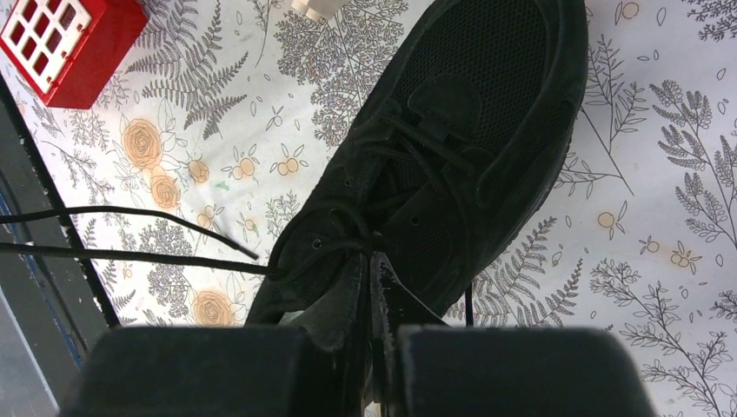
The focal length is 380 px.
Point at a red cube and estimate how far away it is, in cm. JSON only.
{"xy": [68, 38], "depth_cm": 25.6}
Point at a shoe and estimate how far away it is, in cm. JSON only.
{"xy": [436, 182], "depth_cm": 15.6}
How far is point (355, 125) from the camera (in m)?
0.180
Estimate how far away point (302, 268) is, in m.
0.161
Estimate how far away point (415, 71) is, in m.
0.158
